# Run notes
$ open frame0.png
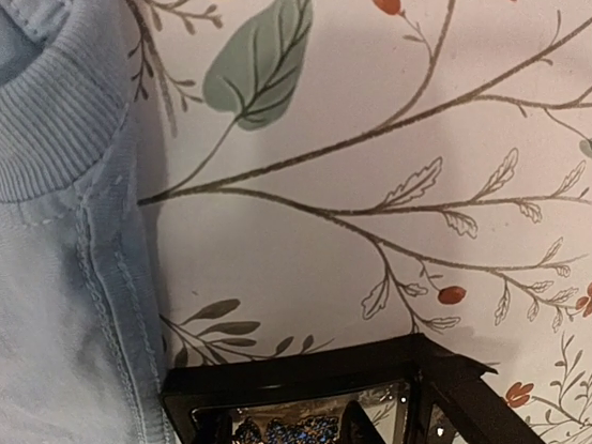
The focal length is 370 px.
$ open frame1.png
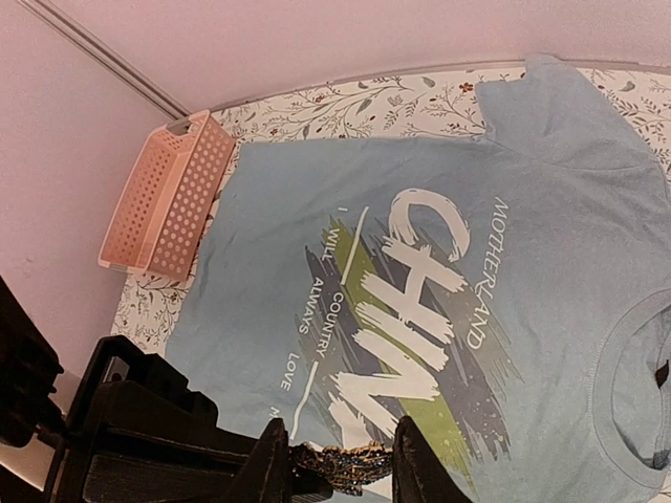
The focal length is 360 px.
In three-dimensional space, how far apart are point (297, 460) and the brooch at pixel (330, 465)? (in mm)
Close to 10 mm.

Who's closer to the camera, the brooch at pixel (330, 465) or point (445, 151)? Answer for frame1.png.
The brooch at pixel (330, 465).

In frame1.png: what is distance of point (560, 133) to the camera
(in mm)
Around 327 mm.

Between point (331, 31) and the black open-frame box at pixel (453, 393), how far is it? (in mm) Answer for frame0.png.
Close to 75 mm.

